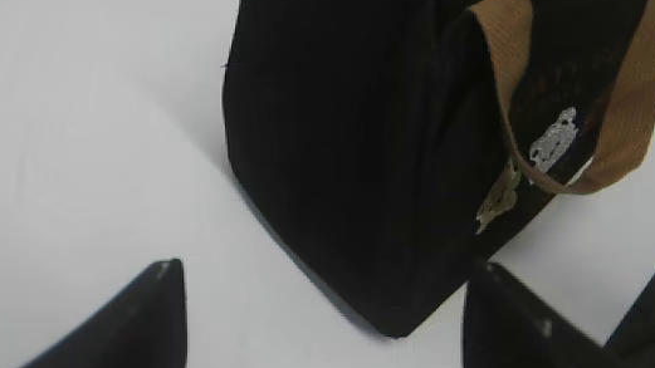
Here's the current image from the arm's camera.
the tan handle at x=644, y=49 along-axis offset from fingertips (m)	0.145
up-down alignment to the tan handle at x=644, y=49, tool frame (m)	up: 0.021
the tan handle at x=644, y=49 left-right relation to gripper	right
